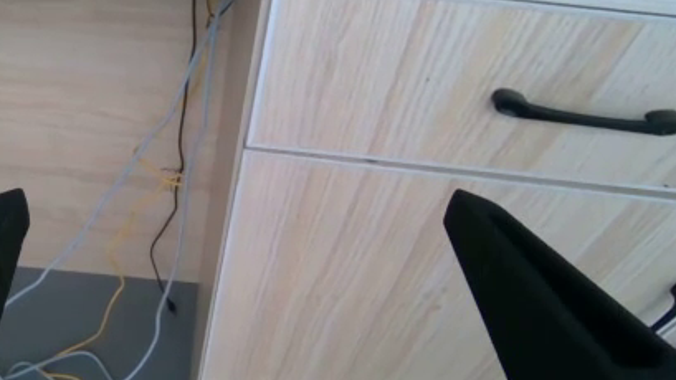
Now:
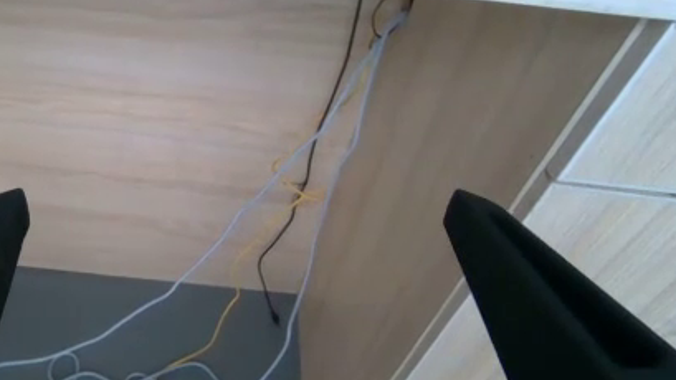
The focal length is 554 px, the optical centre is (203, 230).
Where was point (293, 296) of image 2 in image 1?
[193, 285]
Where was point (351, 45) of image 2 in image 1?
[195, 26]
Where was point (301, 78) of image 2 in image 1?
[157, 62]
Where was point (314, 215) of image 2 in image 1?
[198, 203]
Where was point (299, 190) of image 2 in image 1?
[172, 176]
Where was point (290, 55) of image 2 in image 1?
[141, 38]
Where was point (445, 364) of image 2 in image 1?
[234, 344]
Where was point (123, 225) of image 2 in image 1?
hidden
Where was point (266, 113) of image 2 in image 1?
[130, 98]
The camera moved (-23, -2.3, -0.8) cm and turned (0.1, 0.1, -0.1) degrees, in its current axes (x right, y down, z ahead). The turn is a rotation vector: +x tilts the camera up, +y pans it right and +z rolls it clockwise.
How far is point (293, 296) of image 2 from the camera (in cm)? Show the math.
Same point in image 1: (193, 285)
Lens distortion: small
With the camera's turn undone = (193, 285) rotated by (-0.1, -0.1, 0.1) degrees = (192, 286)
Disparity in x = 192 - 293 = -101 px
Pixels from centre = 192 - 203 = -11 px
Depth = (focal length * move right - pixels from centre * move ahead) / disparity = (554 * (-23) - (-11) * (-0.8)) / (-101) = (-12742 - 8.8) / (-101) = -12750.8 / (-101) = 126.2 cm
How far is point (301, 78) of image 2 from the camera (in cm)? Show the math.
Same point in image 1: (157, 62)
Lens distortion: small
With the camera's turn undone = (157, 62) rotated by (-0.1, -0.1, 0.1) degrees = (156, 63)
Disparity in x = 156 - 301 = -145 px
Pixels from centre = 156 - 203 = -47 px
Depth = (focal length * move right - pixels from centre * move ahead) / disparity = (554 * (-23) - (-47) * (-0.8)) / (-145) = (-12742 - 37.6) / (-145) = -12779.6 / (-145) = 88.1 cm
